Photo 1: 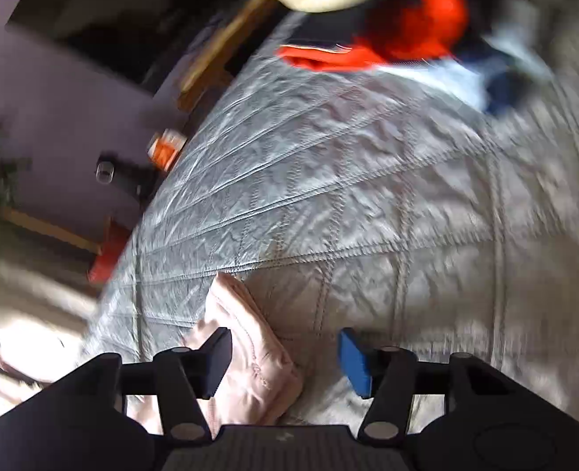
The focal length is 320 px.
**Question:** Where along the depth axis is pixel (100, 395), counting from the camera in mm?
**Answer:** about 60 mm

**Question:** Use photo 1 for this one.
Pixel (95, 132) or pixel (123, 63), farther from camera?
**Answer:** pixel (95, 132)

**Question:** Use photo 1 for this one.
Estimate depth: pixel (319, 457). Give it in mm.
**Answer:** about 47 mm

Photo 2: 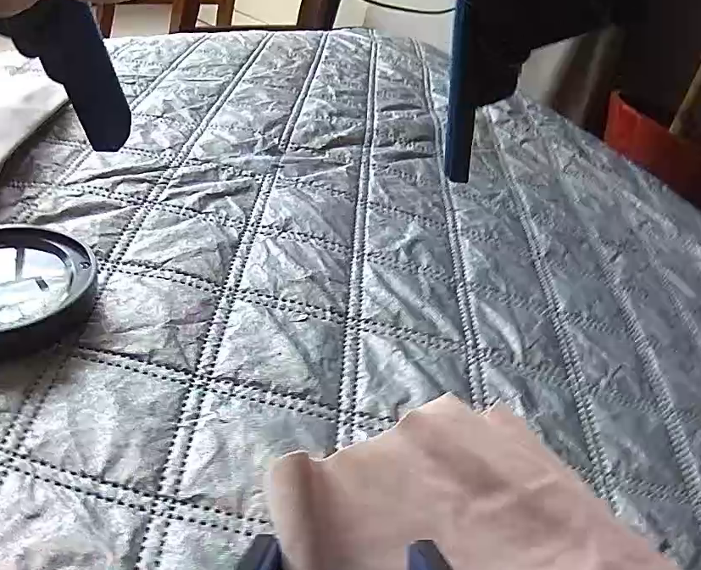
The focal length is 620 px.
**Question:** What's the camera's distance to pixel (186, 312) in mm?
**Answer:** about 205 mm

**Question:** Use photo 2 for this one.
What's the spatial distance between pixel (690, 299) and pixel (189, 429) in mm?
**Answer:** about 282 mm

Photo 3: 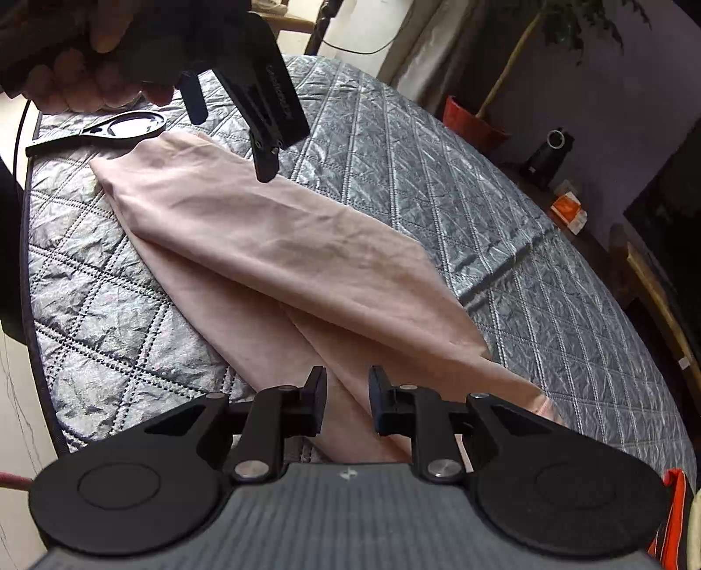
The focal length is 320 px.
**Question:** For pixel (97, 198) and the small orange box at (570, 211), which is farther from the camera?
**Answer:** the small orange box at (570, 211)

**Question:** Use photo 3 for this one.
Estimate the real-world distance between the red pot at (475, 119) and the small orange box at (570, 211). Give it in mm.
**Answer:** about 468 mm

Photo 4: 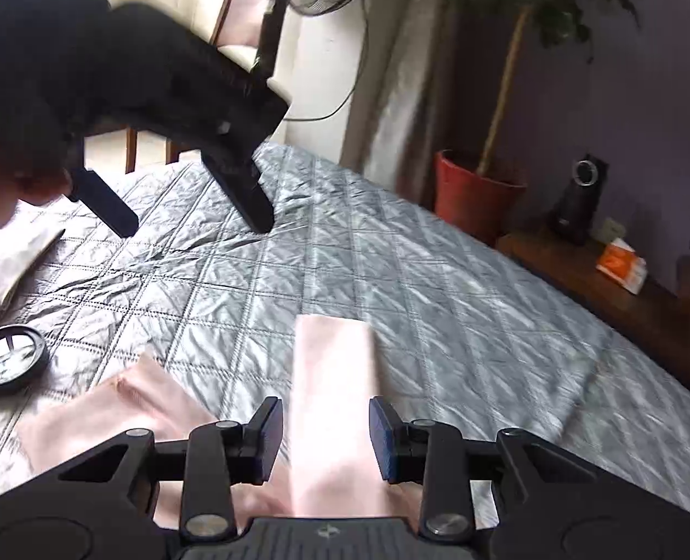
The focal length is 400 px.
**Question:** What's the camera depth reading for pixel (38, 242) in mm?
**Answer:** about 285 mm

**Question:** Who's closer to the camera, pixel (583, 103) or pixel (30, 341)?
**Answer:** pixel (30, 341)

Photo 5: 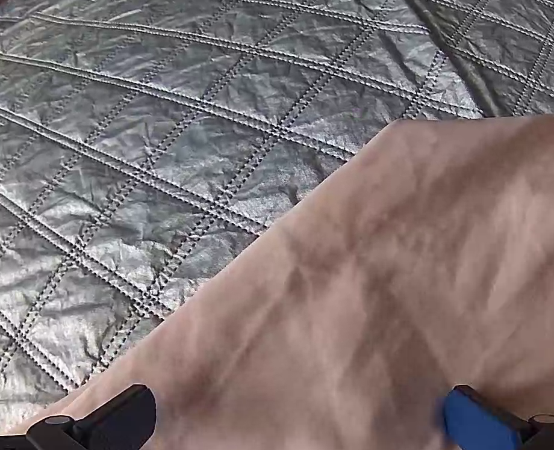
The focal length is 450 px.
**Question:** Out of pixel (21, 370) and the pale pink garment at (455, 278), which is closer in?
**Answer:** the pale pink garment at (455, 278)

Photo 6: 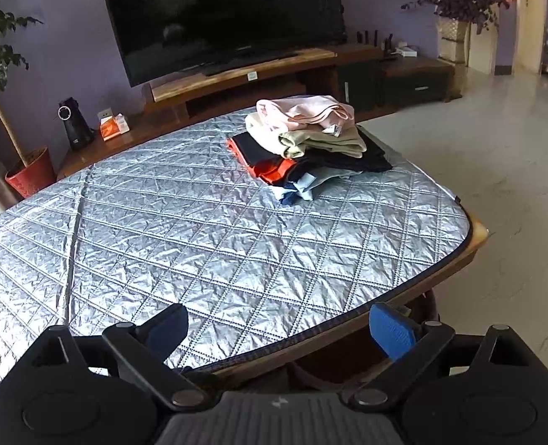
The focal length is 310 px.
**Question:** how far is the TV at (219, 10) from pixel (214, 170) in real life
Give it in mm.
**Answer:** about 1013 mm

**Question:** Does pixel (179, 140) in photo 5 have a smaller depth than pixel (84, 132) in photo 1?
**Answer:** yes

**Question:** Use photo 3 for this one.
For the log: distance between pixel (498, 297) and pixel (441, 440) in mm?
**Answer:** about 260 mm

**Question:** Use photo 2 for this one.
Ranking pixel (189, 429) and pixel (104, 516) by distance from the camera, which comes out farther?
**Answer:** pixel (189, 429)

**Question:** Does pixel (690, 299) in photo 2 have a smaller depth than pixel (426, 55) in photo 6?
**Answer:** yes

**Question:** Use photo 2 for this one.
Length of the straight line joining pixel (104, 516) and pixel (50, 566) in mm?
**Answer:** about 20 mm

